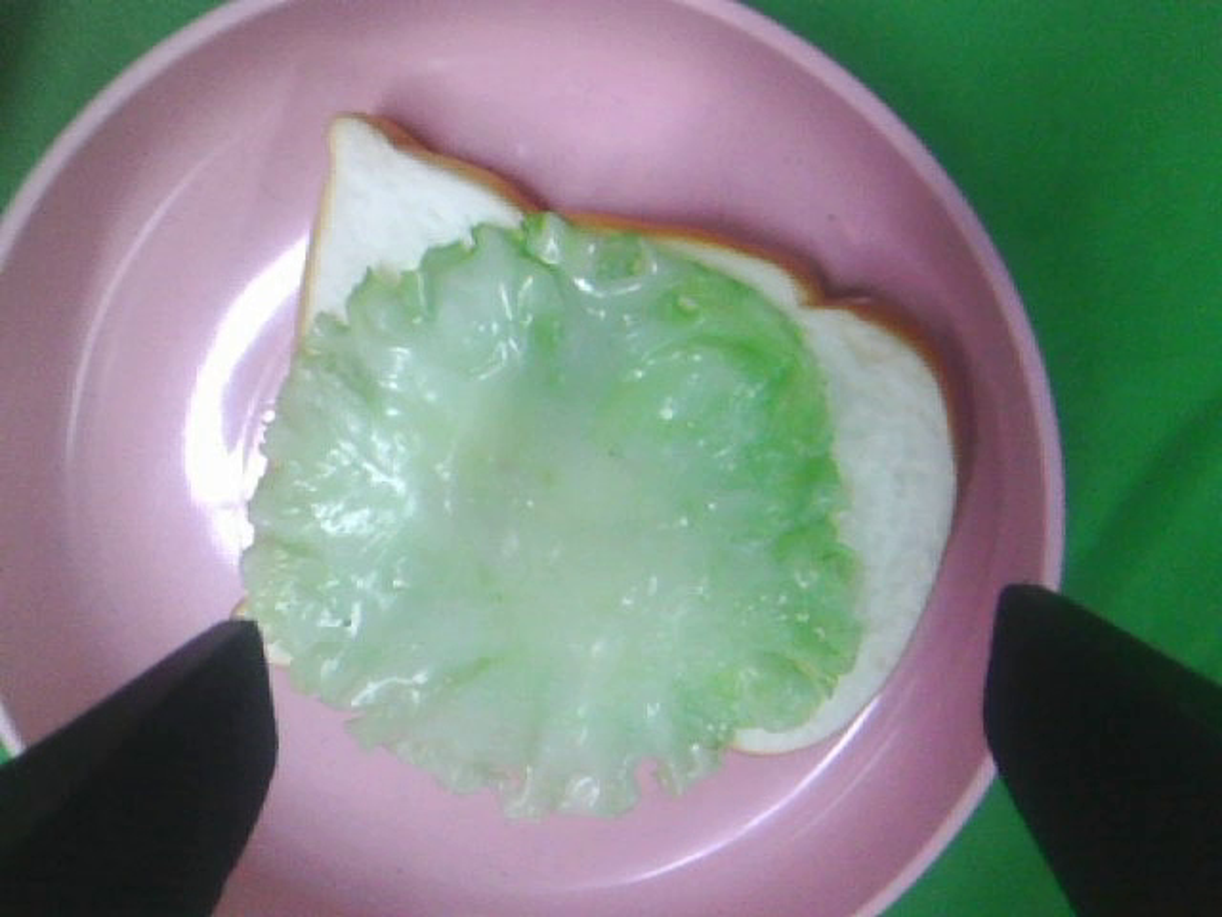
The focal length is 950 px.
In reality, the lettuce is 112 mm wide.
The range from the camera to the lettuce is 179 mm.
